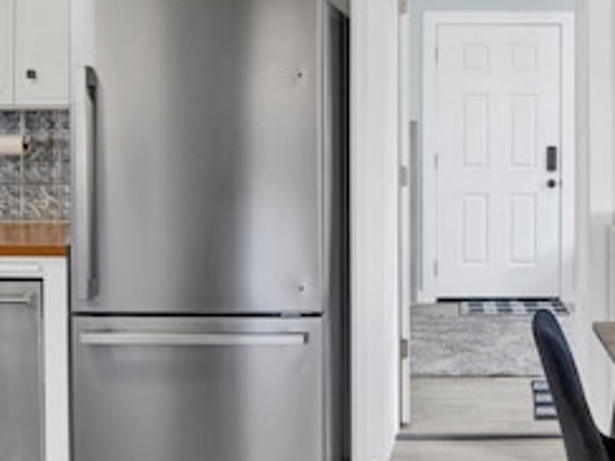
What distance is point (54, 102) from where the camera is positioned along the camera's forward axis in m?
3.45

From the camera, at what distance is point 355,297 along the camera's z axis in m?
3.39

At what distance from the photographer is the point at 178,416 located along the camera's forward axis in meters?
3.03

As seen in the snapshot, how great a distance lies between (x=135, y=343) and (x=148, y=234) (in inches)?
13.4

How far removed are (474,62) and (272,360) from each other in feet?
12.2

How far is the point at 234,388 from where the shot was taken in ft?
9.81

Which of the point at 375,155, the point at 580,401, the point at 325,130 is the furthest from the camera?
the point at 375,155

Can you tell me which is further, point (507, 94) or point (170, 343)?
point (507, 94)

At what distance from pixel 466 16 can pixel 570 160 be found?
1.25 meters

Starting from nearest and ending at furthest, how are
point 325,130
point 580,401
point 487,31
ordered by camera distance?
point 580,401 → point 325,130 → point 487,31

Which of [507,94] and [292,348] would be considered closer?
[292,348]

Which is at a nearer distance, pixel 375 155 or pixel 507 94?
pixel 375 155

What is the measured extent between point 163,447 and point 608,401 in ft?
5.34

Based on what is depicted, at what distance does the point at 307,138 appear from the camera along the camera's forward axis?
2.85 meters

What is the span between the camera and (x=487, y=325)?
5601 mm

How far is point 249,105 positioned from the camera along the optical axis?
2.87 meters

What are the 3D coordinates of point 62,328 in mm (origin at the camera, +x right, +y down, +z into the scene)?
(-759, 298, 3176)

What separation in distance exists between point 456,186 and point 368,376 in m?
2.98

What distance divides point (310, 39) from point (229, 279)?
0.79 metres

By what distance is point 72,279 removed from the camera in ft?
10.0

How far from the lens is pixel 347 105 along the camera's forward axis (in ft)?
10.8

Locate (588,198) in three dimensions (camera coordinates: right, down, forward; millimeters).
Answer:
(1084, -113, 3352)

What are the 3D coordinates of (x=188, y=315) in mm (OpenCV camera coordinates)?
(-350, 254, 2985)
